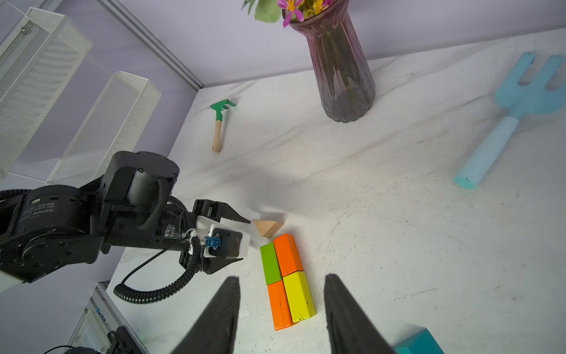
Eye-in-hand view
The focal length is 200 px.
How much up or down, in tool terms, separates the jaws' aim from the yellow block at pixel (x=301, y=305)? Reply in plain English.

In the end effector's frame, the yellow block at pixel (x=301, y=305)'s up/down displacement from the approach line is 21.2 cm down.

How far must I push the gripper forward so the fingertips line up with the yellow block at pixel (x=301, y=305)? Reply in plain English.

Moving straight along its axis, the tool tip reaches the level of the yellow block at pixel (x=301, y=305) after 12.2 cm.

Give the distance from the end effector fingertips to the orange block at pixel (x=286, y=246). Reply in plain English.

The gap from the gripper tips to the orange block at pixel (x=286, y=246) is around 25.9 cm.

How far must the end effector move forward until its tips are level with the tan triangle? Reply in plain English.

The gripper's remaining advance to be level with the tan triangle is 22.9 cm.

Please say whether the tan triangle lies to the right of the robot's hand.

no

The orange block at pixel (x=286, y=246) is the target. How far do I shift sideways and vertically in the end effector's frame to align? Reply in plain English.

To center the orange block at pixel (x=286, y=246) on the tool axis, the gripper moves 0.9 cm to the right and 17.2 cm down.

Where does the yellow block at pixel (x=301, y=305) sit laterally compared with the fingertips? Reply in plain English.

The lateral move that lines the hand up with the yellow block at pixel (x=301, y=305) is 3.2 cm to the right.

